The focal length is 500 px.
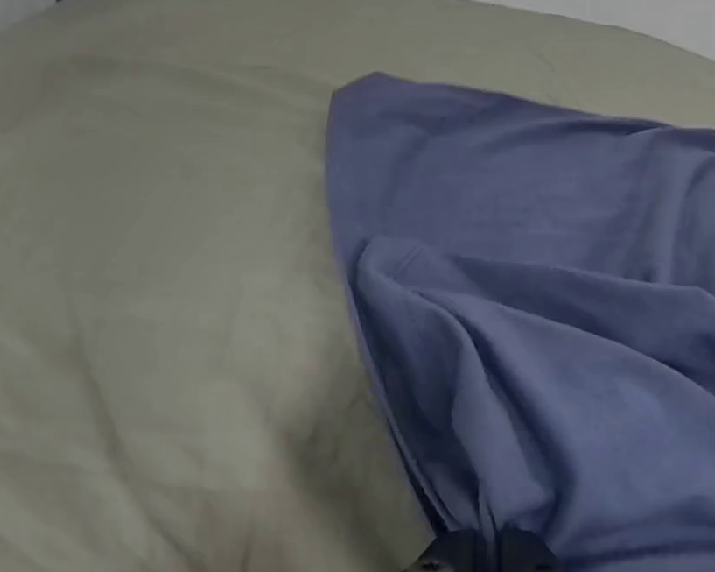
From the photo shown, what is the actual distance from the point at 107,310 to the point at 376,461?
0.129 meters

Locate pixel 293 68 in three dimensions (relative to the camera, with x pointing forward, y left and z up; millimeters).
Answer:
(386, 59, 175)

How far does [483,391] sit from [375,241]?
0.095m

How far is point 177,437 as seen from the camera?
15.8 centimetres

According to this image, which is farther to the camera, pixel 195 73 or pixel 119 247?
pixel 195 73

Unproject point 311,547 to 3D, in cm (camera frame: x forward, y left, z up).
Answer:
(13.2, 1.7, -7.4)

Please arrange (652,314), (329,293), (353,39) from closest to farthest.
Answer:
(652,314) → (329,293) → (353,39)

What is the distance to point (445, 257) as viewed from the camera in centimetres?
20.6

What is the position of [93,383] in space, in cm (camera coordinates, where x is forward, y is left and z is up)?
(17.3, 10.1, -3.4)

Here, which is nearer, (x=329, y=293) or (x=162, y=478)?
(x=162, y=478)

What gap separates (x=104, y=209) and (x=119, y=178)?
0.029 m

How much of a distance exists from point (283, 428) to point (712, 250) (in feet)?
0.742

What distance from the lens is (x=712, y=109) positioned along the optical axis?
1.415 feet

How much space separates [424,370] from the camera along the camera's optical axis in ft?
0.523

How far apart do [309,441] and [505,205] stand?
151mm

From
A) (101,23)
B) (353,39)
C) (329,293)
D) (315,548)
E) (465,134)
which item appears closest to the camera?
(315,548)

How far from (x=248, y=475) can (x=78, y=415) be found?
7.0 cm

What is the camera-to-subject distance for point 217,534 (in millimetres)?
135

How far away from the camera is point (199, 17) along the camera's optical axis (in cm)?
53.0

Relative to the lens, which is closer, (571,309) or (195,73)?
(571,309)

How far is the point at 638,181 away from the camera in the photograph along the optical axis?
25.0cm

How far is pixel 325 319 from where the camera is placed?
19.4 cm

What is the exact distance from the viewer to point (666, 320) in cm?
16.3
